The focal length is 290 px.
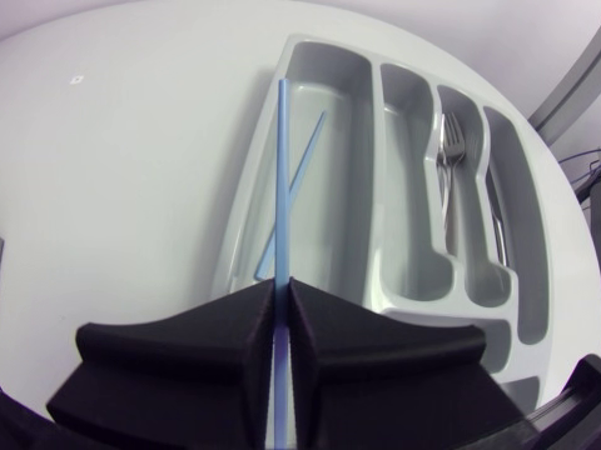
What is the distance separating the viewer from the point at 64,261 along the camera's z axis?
6.57 inches

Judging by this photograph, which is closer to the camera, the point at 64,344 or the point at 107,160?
the point at 64,344

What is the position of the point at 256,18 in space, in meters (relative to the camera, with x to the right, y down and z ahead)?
(-0.064, -0.315, 0.346)

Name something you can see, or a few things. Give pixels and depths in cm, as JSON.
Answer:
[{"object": "organizer", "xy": [391, 268], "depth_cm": 21.3}]

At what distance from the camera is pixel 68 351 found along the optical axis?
14.1 cm

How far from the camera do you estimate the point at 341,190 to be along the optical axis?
0.768ft

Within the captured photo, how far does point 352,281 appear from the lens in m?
0.177

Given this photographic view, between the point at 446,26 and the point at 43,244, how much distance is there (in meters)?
0.745

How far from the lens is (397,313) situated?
0.519 ft

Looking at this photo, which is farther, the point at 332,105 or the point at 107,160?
the point at 332,105

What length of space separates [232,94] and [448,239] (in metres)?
0.252

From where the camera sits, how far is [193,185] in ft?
0.705

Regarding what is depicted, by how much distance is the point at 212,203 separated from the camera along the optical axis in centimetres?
21.2

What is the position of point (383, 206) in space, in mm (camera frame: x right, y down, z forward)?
(53, -11, 176)

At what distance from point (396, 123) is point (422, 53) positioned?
9.21 inches

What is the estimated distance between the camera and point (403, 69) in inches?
9.68

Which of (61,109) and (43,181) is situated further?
(61,109)

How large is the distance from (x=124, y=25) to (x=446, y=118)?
0.491m
